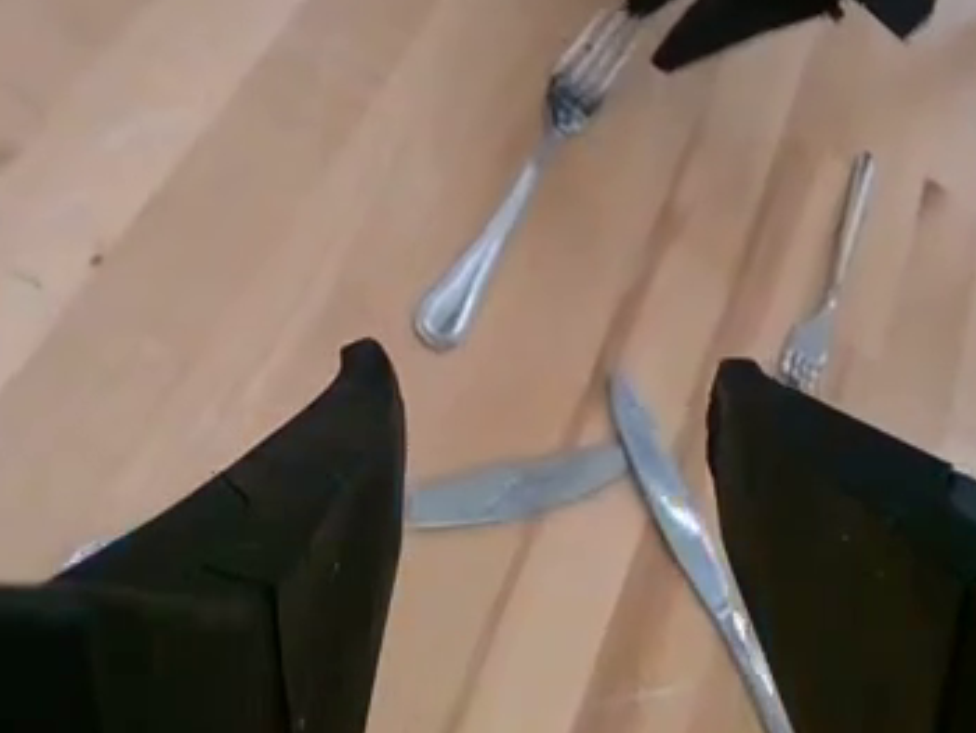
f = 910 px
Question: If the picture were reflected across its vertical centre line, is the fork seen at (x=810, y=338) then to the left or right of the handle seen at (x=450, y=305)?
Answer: Left.

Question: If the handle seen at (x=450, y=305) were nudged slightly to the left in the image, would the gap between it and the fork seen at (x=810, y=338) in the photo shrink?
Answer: No.

